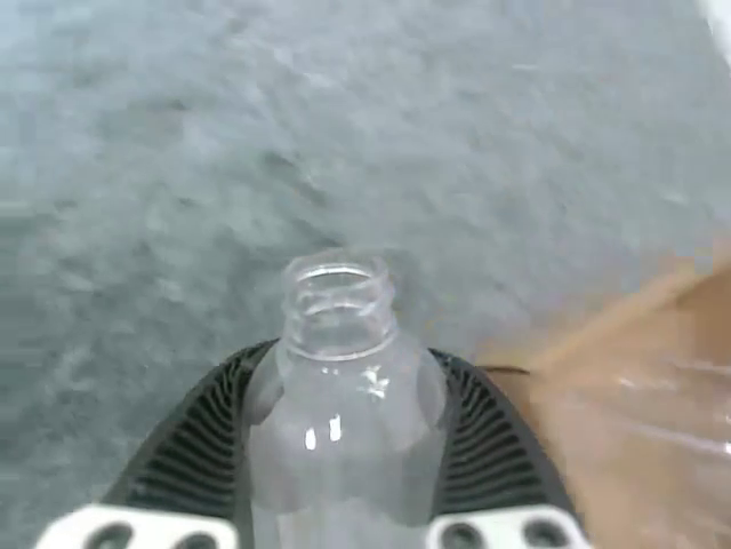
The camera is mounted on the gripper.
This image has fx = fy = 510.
[request] In terms of distance from the camera, by what margin does the spot at x=491, y=164 exceed the spot at x=275, y=259 (m)?
[reply] 0.055 metres.
[request] How far from the camera would you say the spot at x=490, y=190 is (m)?
[reply] 0.279 metres.
[request] how far between the spot at x=30, y=273 and the spot at x=225, y=128
(in m)
[reply] 0.097 metres.
[request] Say whether the spot at x=30, y=273 sits closer to the lens than the spot at x=225, y=128 does. Write 1 for yes and 0 for no.
[reply] 1
[request] Range to the spot at x=34, y=469 (m)?
[reply] 0.182 metres.
[request] Need depth of the spot at x=62, y=128 from the camera. (in m)
[reply] 0.206 metres.
[request] Tell me the distance between the spot at x=34, y=469 and the spot at x=62, y=128. (in m)
[reply] 0.129 metres.
